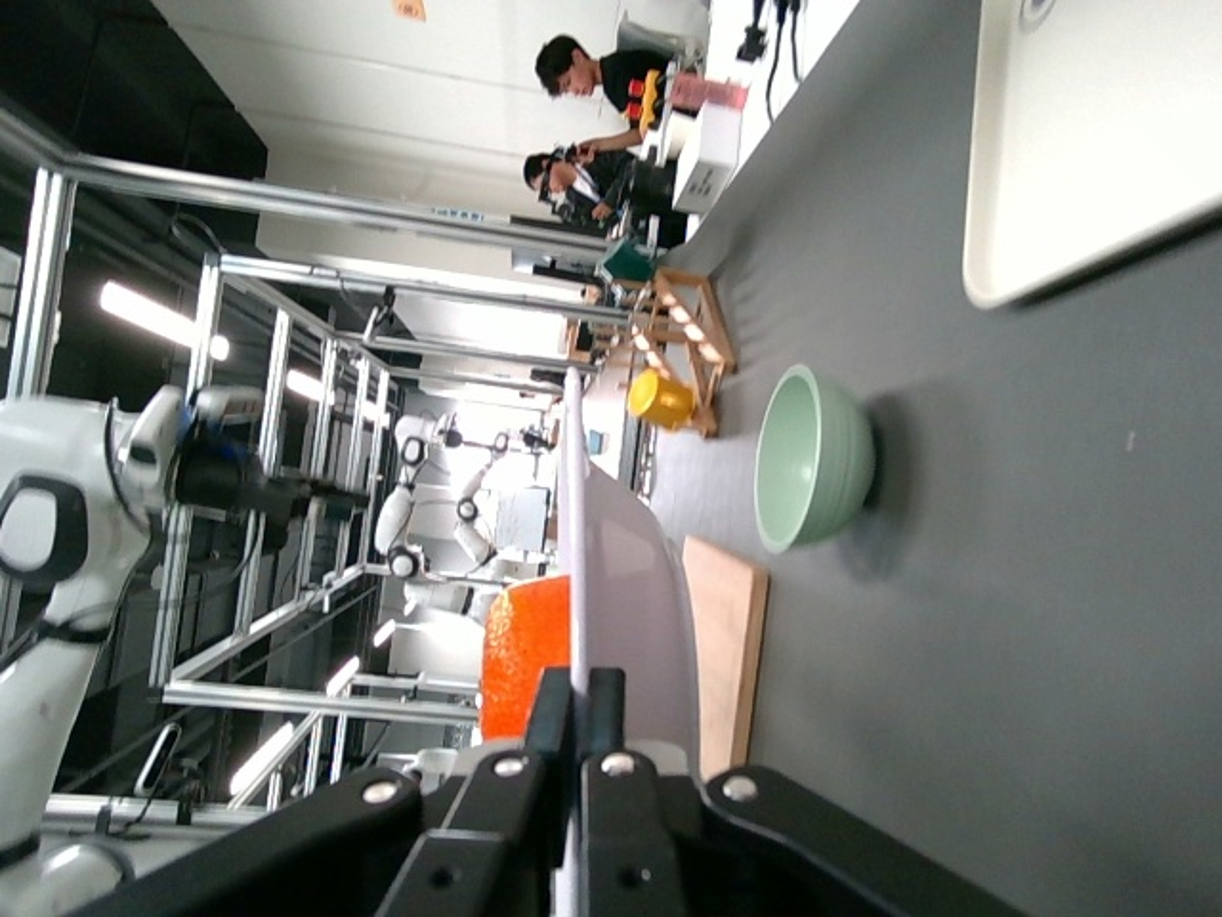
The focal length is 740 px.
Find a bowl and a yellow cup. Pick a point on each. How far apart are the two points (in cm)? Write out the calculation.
Bowl: at (821, 482), depth ≈ 48.0 cm
Yellow cup: at (659, 400), depth ≈ 99.2 cm
Offset across the image ≈ 12.2 cm
Depth offset = 99.2 - 48.0 = 51.2 cm
Total distance = √(offset across the image² + depth offset²) = √(12.2² + 51.2²) = 52.6 cm
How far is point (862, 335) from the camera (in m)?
0.569
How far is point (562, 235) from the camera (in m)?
1.502
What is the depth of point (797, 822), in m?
0.102
